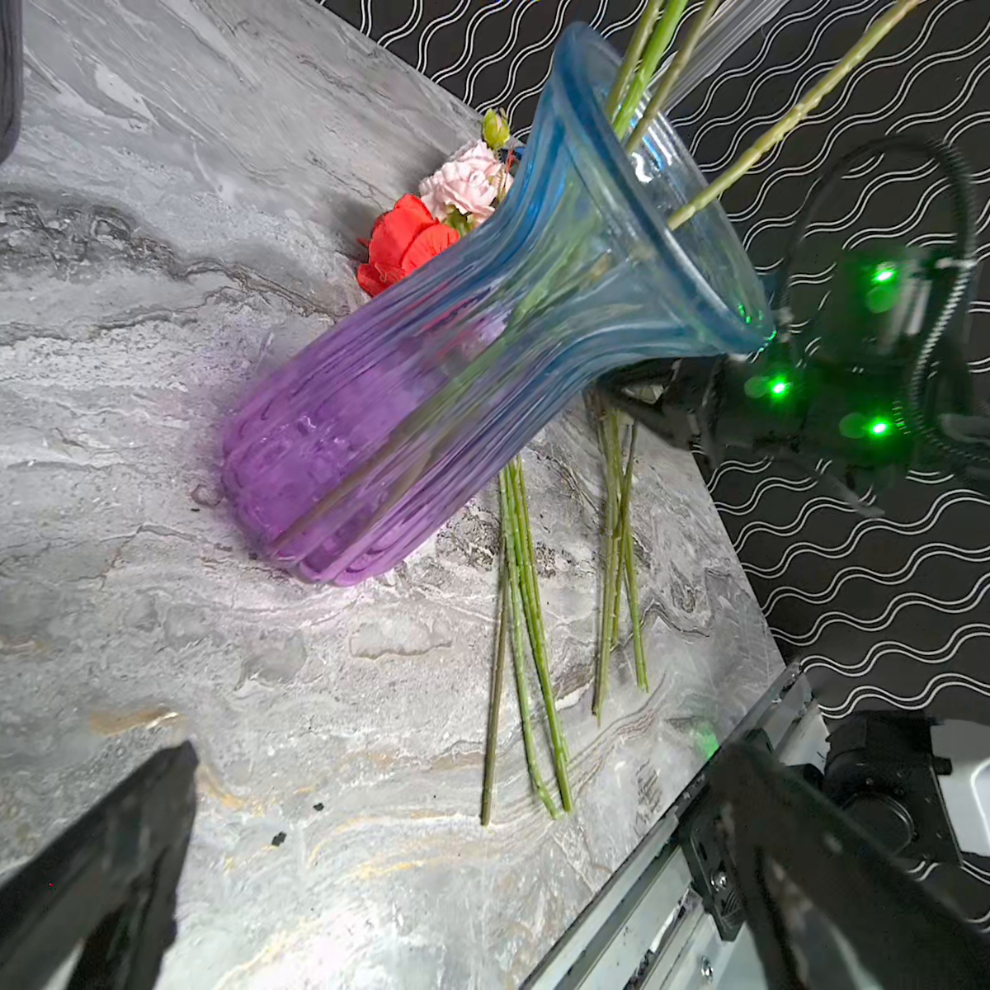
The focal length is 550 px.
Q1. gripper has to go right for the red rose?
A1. no

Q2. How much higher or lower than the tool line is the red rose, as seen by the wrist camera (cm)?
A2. 4.8 cm up

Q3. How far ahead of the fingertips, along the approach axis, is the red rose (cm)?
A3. 34.6 cm

